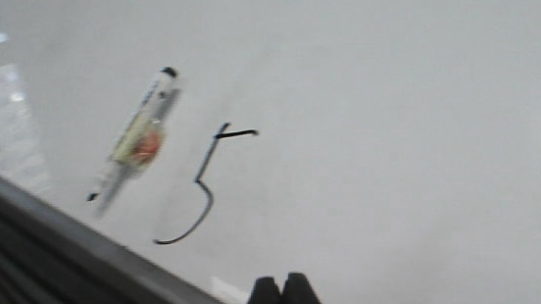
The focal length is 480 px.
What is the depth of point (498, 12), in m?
0.31
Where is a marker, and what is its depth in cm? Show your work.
Pixel: (148, 113)
Endpoints: (98, 195), (173, 70)
Apparent size = sqrt((173 - 98)^2 + (195 - 70)^2) = 146 px
Real size ≈ 13.4 cm
Depth = focal length * real size / apparent size = 480 * 13.4 / 146 = 44.1 cm
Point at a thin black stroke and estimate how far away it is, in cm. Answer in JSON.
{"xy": [222, 133], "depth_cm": 40.0}
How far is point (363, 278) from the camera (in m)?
0.30
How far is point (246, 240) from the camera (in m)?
0.35
